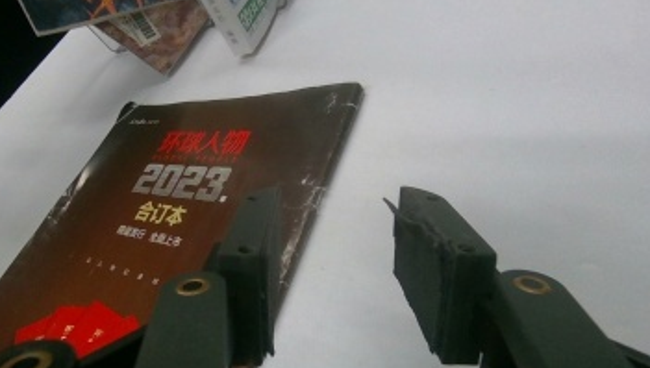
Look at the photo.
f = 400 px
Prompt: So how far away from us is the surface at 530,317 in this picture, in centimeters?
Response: About 6.3 centimeters.

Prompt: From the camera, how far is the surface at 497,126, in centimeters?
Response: About 17.8 centimeters.

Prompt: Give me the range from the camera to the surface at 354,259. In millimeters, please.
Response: About 168 millimeters.

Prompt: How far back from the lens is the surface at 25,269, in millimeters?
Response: About 257 millimeters.

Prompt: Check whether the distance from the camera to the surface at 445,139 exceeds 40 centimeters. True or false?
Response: False.

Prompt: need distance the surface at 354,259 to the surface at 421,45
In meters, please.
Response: About 0.130 meters.

